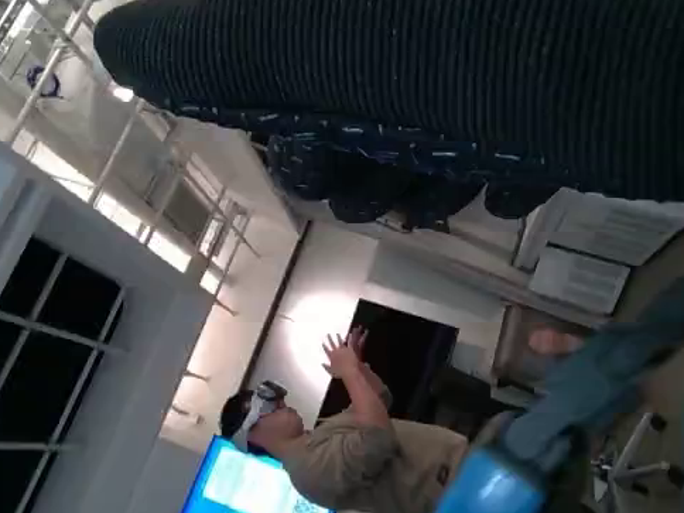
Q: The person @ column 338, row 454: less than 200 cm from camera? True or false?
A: True.
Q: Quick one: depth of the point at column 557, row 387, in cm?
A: 19.7
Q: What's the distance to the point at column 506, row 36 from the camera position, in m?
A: 0.088
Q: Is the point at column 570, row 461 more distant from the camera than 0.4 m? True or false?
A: False.
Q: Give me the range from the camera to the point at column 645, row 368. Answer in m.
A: 0.185
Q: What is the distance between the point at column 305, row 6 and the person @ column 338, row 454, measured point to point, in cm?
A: 135.3
